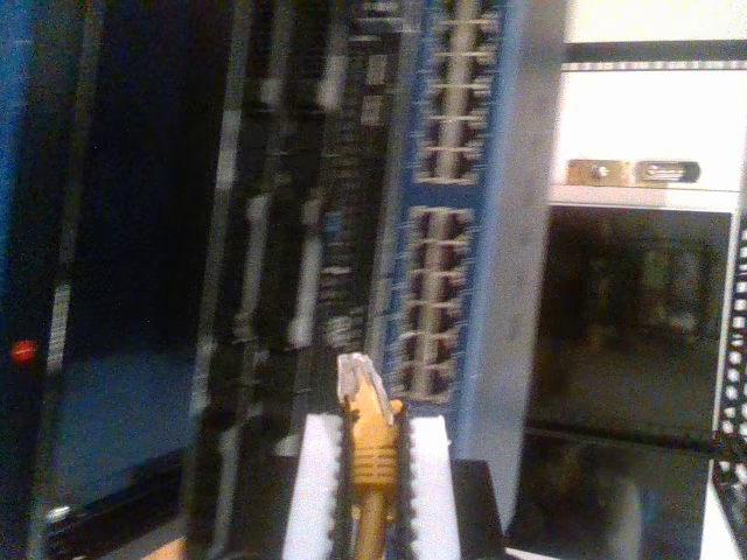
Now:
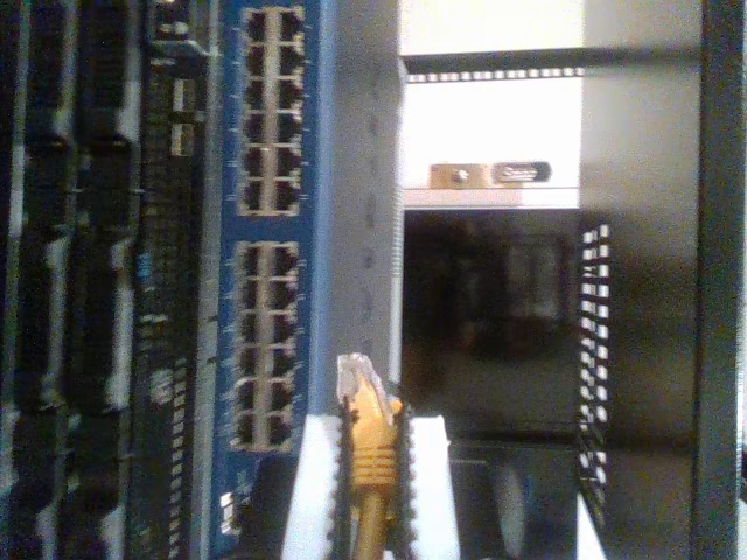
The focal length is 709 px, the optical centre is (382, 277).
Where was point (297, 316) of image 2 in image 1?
[465, 278]
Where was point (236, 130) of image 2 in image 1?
[421, 103]
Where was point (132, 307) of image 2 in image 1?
[318, 259]
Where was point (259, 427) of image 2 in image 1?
[419, 378]
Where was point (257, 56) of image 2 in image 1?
[446, 33]
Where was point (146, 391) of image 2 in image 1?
[323, 335]
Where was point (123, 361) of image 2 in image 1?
[306, 307]
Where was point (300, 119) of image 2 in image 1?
[482, 93]
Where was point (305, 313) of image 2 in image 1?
[473, 275]
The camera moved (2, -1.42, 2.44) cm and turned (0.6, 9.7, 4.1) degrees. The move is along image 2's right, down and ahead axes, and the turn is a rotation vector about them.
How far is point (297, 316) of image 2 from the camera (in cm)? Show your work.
Same point in image 1: (465, 278)
Lens distortion: small
Corrected for the turn = (465, 278) rotated by (-0.6, -9.7, -4.1) degrees = (345, 284)
Disparity in x = 345 − 297 = 48 px
Pixels from centre = 345 − 382 = -37 px
Depth = (focal length × move right − pixels from centre × move ahead) / disparity = (709 × 2 − (-37) × 2.44) / 48 = (1418 − (-90.28)) / 48 = 1508.28 / 48 = 31.4 cm
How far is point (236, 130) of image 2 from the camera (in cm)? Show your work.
Same point in image 1: (421, 103)
Lens distortion: small
Corrected for the turn = (421, 103) rotated by (-0.6, -9.7, -4.1) degrees = (288, 112)
Disparity in x = 288 − 236 = 52 px
Pixels from centre = 288 − 382 = -94 px
Depth = (focal length × move right − pixels from centre × move ahead) / disparity = (709 × 2 − (-94) × 2.44) / 52 = (1418 − (-229.36)) / 52 = 1647.36 / 52 = 31.7 cm
